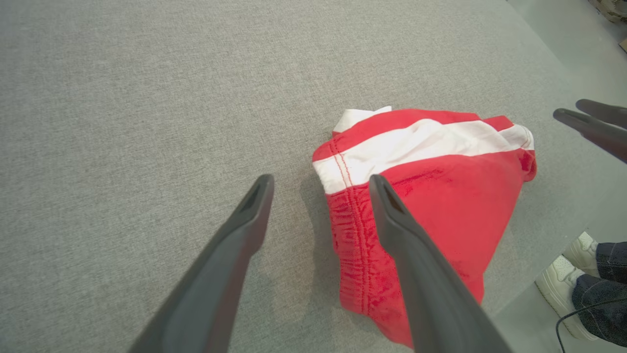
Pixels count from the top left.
[request] In this picture, how far from the camera is the surface at 579,166? Answer in a sentence.
[reply] In this image, the depth of the surface at 579,166 is roughly 32 cm.
[request] Could you estimate how much farther the surface at 553,163 is from the camera than the surface at 290,102? Answer in a sentence.
[reply] The camera's distance to the surface at 553,163 is greater than its distance to the surface at 290,102 by 8 cm.
[request] I need to know which of the surface at 253,220 and the surface at 298,218 is farther from the camera. Answer in a sentence.
[reply] Measured from the camera, the farther of the surface at 253,220 and the surface at 298,218 is the surface at 298,218.
[request] Please report the distance between the lens and the surface at 59,241. Answer in a sentence.
[reply] The camera is separated from the surface at 59,241 by 15 cm.
[request] Compute the depth of the surface at 334,143 in camera coordinates. Answer in a sentence.
[reply] The surface at 334,143 has a depth from the camera of 15 cm.
